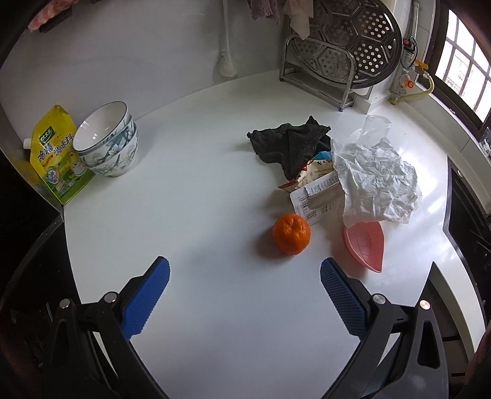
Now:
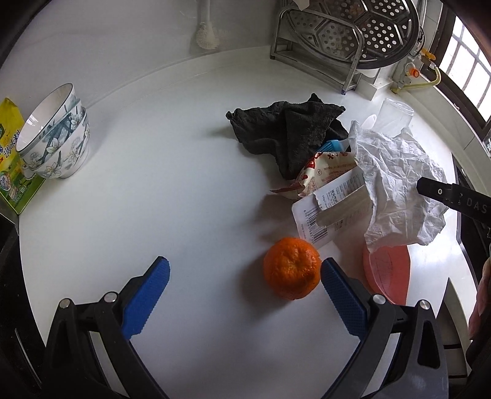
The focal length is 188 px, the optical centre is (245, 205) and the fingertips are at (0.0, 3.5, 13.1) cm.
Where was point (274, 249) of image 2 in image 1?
[278, 220]
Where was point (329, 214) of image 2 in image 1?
[316, 201]
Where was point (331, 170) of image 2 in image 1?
[320, 173]
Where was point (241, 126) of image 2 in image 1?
[258, 142]
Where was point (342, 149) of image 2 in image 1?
[329, 157]
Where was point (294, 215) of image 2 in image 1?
[292, 200]
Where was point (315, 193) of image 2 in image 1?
[305, 186]
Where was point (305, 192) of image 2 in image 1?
[300, 186]
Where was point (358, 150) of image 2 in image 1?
[336, 159]
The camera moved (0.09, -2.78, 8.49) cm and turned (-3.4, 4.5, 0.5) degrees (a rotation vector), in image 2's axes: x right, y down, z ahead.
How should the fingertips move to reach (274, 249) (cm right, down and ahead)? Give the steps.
Same point in image 1: (278, 220)
Lens distortion: small
Without the rotation = (278, 220) rotated by (3.4, -4.5, -0.5) degrees = (263, 208)
Disparity in y = 208 - 249 = -41 px
Pixels from centre = 208 - 205 = 3 px
Depth = (focal length · move down - pixels from centre · move ahead) / disparity = (188 · (-2.78) - 3 · 8.49) / (-41) = (-522.64 - 25.47) / (-41) = -548.11 / (-41) = 13.4 cm
Right of the camera = (x - centre x) · depth / focal length = (274 - 245) · 13.4 / 188 = 2.1 cm
Down from the camera = (y - centre y) · depth / focal length = (249 - 205) · 13.4 / 188 = 3.1 cm
Offset = (right, down, depth) - fingertips = (2.1, 3.1, 13.4) - (0.0, 3.5, 13.1) = (2.1, -0.4, 0.3) cm
Would closing now pinch that exact spot? maybe
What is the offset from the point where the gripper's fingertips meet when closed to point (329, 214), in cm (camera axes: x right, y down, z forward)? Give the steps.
Same point in image 1: (316, 201)
Lens distortion: small
Without the rotation = (316, 201) rotated by (3.4, -4.5, -0.5) degrees = (300, 190)
Disparity in x = 300 - 329 = -29 px
Pixels from centre = 300 - 245 = 55 px
Depth = (focal length · move right - pixels from centre · move ahead) / disparity = (188 · 0.09 - 55 · 8.49) / (-29) = (16.92 - 466.95) / (-29) = -450.03 / (-29) = 15.5 cm
Right of the camera ≈ 7.4 cm
Down from the camera ≈ 0.8 cm
Offset = (right, down, depth) - fingertips = (7.4, 0.8, 15.5) - (0.0, 3.5, 13.1) = (7.4, -2.7, 2.4) cm
Would closing now pinch that exact spot? no
